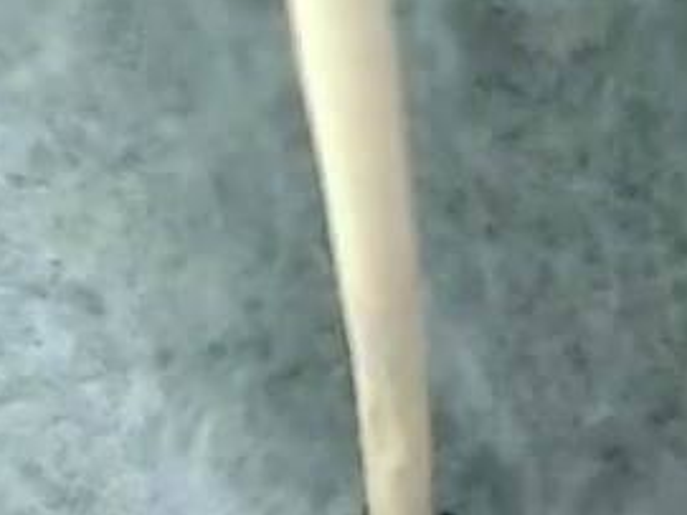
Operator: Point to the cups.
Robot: The camera can't see the cups from here.
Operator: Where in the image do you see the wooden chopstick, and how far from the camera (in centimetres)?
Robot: (356, 219), 9.5 centimeters
